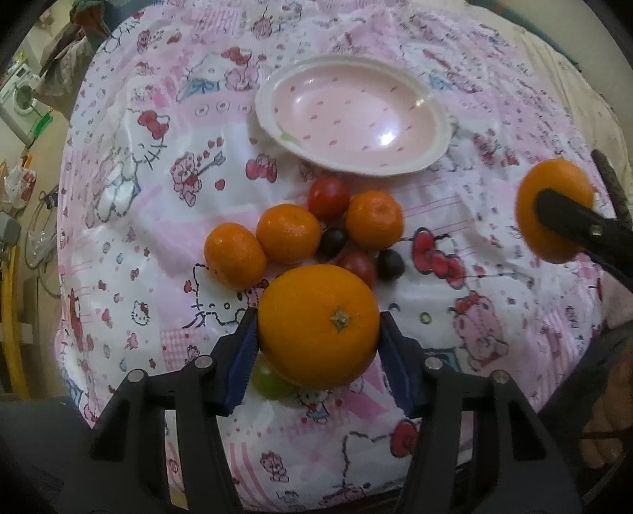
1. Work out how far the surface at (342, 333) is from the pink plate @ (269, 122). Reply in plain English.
About 18.4 cm, straight-line.
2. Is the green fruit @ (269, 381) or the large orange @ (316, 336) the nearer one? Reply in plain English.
The large orange is closer.
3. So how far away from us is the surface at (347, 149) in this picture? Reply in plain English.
Roughly 21.3 cm from the viewpoint.
